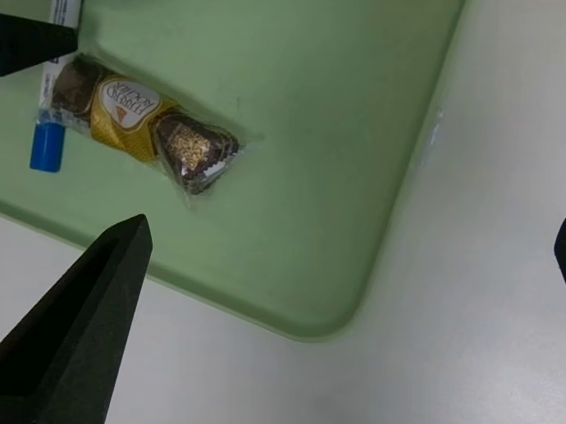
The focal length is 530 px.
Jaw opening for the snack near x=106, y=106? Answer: ~1.5 in
